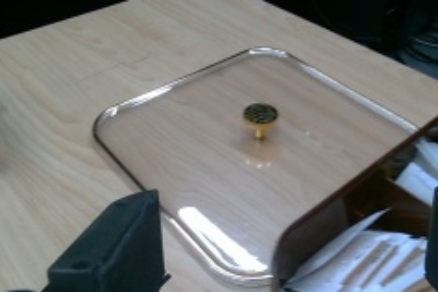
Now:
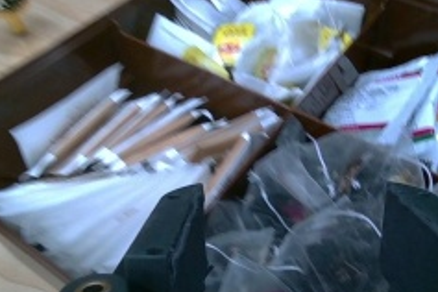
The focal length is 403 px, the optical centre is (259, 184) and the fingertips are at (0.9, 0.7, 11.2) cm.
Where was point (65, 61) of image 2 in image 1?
[346, 199]
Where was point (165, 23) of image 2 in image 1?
[416, 170]
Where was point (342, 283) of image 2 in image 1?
out of view
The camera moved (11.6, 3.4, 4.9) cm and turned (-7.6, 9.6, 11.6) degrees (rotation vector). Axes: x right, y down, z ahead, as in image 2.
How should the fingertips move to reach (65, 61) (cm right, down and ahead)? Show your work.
Match in image 1: (346, 199)
Lens distortion: small
Without the rotation = (346, 199) rotated by (7.6, -9.6, -11.6) degrees = (274, 135)
Shift in x = 274 - 65 = 209 px
Pixels from centre = 274 - 259 = 15 px
Depth = (focal length * move right - pixels from centre * move ahead) / shift = (403 * 11.6 - 15 * 4.9) / 209 = (4674.8 - 73.5) / 209 = 4601.3 / 209 = 22.0 cm
Right of the camera = (x - centre x) * depth / focal length = (65 - 259) * 22.0 / 403 = -10.6 cm
Down from the camera = (y - centre y) * depth / focal length = (61 - 184) * 22.0 / 403 = -6.7 cm
From the fingertips = (right, down, depth) - fingertips = (-10.6, -6.7, 22.0) - (0.9, 0.7, 11.2) = (-11.5, -7.4, 10.8) cm
Between the fingers? no
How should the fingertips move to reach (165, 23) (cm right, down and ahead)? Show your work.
Match in image 1: (416, 170)
Lens distortion: small
Without the rotation = (416, 170) rotated by (7.6, -9.6, -11.6) degrees = (334, 94)
Shift in x = 334 - 165 = 169 px
Pixels from centre = 334 - 259 = 75 px
Depth = (focal length * move right - pixels from centre * move ahead) / shift = (403 * 11.6 - 75 * 4.9) / 169 = (4674.8 - 367.5) / 169 = 4307.3 / 169 = 25.5 cm
Right of the camera = (x - centre x) * depth / focal length = (165 - 259) * 25.5 / 403 = -5.9 cm
Down from the camera = (y - centre y) * depth / focal length = (23 - 184) * 25.5 / 403 = -10.2 cm
From the fingertips = (right, down, depth) - fingertips = (-5.9, -10.2, 25.5) - (0.9, 0.7, 11.2) = (-6.8, -10.9, 14.3) cm
Between the fingers? no
